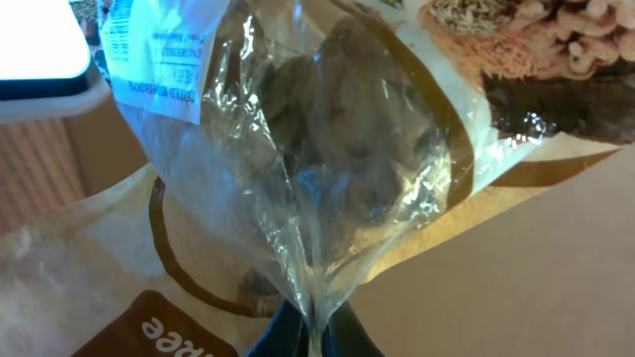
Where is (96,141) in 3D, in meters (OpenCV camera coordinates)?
(-0.158, -0.026, 0.232)

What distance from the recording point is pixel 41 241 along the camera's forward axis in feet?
0.629

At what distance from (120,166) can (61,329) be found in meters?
0.110

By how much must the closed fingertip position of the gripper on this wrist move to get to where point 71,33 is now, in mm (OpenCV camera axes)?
(-88, -87, 21)

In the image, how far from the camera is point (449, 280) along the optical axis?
0.811ft

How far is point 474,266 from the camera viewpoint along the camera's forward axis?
0.239 metres

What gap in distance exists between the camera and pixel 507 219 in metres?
0.220

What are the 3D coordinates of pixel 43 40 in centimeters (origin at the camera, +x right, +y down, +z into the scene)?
(-9.3, -4.7, 10.9)

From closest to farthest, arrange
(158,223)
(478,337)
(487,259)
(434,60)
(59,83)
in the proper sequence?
1. (434,60)
2. (59,83)
3. (158,223)
4. (487,259)
5. (478,337)

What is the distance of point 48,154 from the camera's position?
20.2 cm

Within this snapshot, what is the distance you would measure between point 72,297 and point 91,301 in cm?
1.2

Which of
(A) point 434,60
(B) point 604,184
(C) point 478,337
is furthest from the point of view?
(C) point 478,337

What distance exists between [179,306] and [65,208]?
0.092 m

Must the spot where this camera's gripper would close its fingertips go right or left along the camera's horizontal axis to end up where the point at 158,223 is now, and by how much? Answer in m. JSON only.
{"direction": "left", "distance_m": 0.086}

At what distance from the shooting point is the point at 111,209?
0.186 m

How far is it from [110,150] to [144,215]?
0.284 ft

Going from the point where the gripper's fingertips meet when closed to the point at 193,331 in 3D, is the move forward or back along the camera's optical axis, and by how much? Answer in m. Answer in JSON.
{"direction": "forward", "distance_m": 0.077}

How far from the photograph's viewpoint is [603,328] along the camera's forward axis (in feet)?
0.794

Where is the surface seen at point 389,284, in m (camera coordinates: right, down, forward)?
(0.060, 0.085, 0.255)

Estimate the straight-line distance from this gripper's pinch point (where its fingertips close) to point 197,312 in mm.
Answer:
106

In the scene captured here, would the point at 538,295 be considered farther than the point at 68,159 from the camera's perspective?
Yes

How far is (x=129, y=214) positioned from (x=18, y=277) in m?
0.082

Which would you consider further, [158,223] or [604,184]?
[604,184]

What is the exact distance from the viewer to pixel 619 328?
0.787ft

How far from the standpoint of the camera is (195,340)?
0.563ft

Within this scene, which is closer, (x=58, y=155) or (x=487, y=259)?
(x=58, y=155)

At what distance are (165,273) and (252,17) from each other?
0.150m
